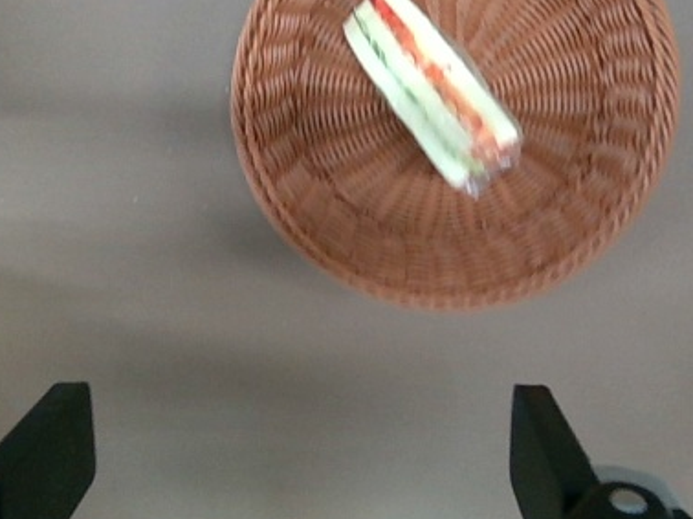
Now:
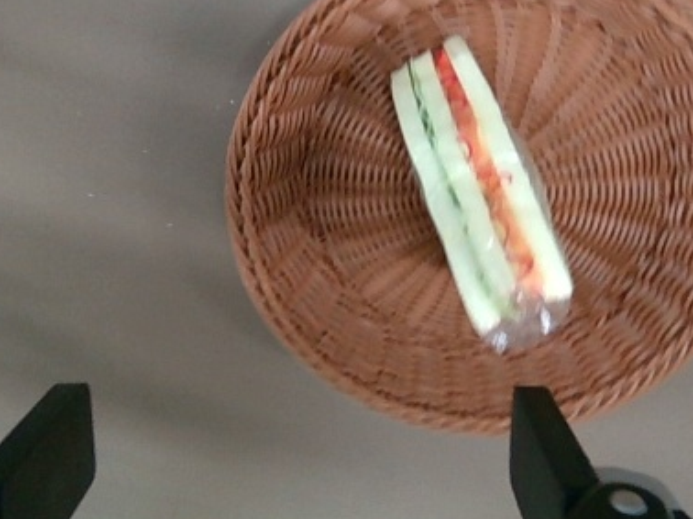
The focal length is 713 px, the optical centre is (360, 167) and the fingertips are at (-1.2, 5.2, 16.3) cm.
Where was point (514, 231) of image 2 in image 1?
[462, 103]
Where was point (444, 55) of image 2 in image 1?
out of view
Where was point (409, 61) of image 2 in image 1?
[354, 11]
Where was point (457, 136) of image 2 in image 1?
[402, 51]
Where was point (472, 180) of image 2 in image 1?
[422, 79]
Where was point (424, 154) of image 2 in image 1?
[381, 73]
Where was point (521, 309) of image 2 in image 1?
[482, 158]
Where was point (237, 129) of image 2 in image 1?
[233, 101]
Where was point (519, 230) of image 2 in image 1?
[465, 101]
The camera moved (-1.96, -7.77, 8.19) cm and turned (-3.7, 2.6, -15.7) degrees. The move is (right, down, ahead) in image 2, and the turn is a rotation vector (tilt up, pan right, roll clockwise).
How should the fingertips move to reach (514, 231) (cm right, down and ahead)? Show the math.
Match in image 1: (462, 103)
Lens distortion: small
With the camera's turn undone = (462, 103) rotated by (3.7, -2.6, 15.7) degrees = (450, 83)
Parallax in y = 83 - 231 = -148 px
Pixels from centre = 83 - 167 = -84 px
Depth = (focal length · move down - pixels from centre · move ahead) / parallax = (713 · (-7.77) - (-84) · 8.19) / (-148) = (-5540.01 - (-687.96)) / (-148) = -4852.05 / (-148) = 32.8 cm
Right of the camera = (x - centre x) · depth / focal length = (514 - 360) · 32.8 / 713 = 7.1 cm
Down from the camera = (y - centre y) · depth / focal length = (231 - 167) · 32.8 / 713 = 2.9 cm
From the fingertips = (right, down, depth) - fingertips = (7.1, 2.9, 32.8) - (-1.2, 5.2, 16.3) = (8.3, -2.3, 16.5) cm
If I closed now, would that point be between the fingertips? no
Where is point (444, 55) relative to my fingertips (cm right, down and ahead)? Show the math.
Match in image 1: out of view, so can't triangulate
Depth ≈ 37.8 cm
Right of the camera = (x - centre x) · depth / focal length = (444 - 360) · 37.8 / 713 = 4.5 cm
Down from the camera = (y - centre y) · depth / focal length = (55 - 167) · 37.8 / 713 = -5.9 cm
From the fingertips = (right, down, depth) - fingertips = (4.5, -5.9, 37.8) - (-1.2, 5.2, 16.3) = (5.7, -11.1, 21.5) cm
If I closed now, would that point be between the fingertips? no
